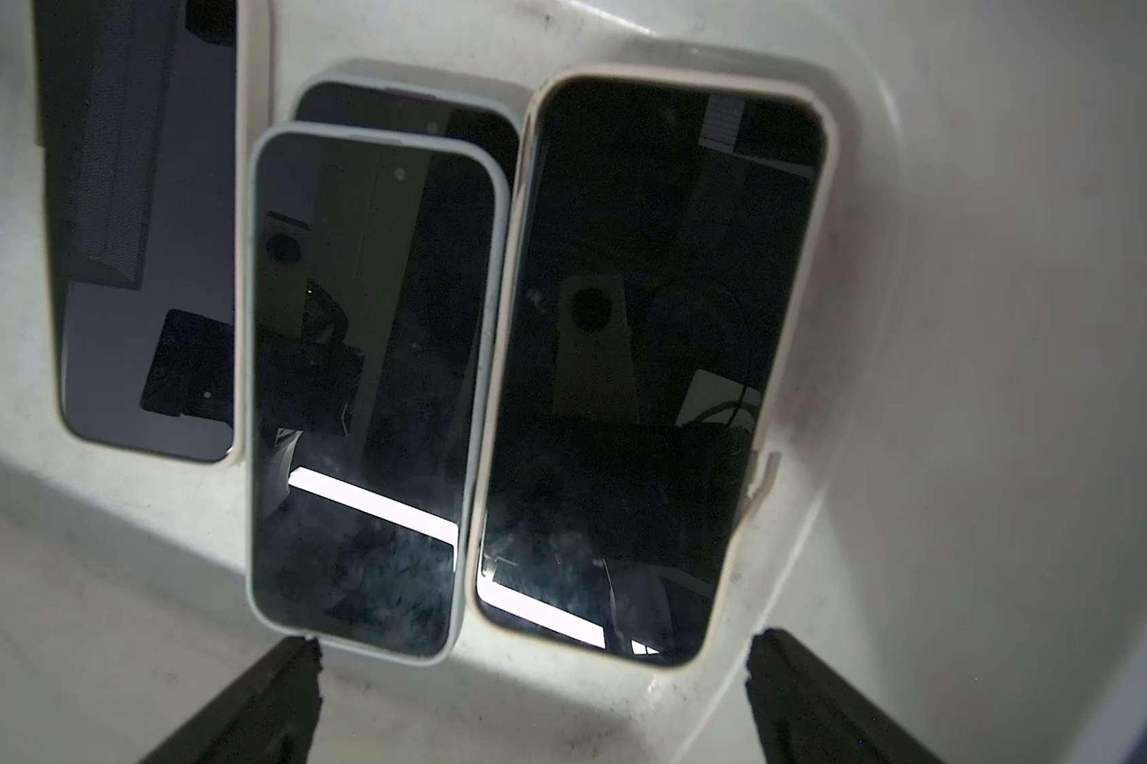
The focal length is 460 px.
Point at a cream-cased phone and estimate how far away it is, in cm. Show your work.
Location: (648, 366)
Edge pixels: (499, 343), (778, 384)
Size in pixels = sqrt((778 - 499)**2 + (384 - 343)**2) = 282 px
Real size ~ 7.8 cm
Depth = focal length * real size / size in pixels = 460 * 7.8 / 282 = 12.7 cm
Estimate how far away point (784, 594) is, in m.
0.149
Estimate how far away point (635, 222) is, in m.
0.124
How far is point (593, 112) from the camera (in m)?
0.123
